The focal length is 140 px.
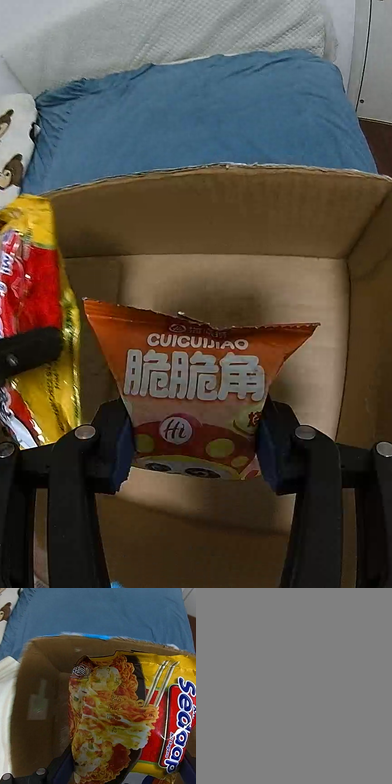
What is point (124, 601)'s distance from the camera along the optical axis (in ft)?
2.334

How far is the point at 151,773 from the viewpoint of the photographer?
0.068 m

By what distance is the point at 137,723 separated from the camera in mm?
75

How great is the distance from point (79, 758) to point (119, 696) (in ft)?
0.167

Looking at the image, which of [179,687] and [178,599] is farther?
[178,599]

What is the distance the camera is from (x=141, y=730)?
74mm

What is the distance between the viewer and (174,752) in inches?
2.64

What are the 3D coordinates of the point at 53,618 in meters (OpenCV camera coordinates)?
(-0.276, -0.401, 0.701)

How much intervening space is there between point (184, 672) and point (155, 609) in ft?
2.679

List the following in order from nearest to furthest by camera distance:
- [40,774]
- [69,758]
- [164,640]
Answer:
[40,774] < [69,758] < [164,640]

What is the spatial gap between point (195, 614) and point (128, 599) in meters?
1.220

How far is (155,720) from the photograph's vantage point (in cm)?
7.2

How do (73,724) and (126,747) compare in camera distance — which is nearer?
(126,747)

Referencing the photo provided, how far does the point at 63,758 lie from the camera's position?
0.269ft

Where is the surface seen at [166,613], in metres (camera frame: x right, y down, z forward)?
(0.391, -0.476, 0.673)

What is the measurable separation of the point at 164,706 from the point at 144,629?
0.679 metres

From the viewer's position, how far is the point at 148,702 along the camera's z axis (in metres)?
0.075

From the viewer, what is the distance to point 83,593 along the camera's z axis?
2.446 feet

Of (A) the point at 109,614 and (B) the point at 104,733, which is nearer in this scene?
(B) the point at 104,733

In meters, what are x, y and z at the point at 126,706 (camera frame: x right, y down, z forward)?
(0.017, 0.012, 0.079)

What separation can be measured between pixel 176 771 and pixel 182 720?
0.038 metres

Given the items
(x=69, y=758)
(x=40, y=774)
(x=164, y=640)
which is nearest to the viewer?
(x=40, y=774)

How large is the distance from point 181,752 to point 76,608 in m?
0.848
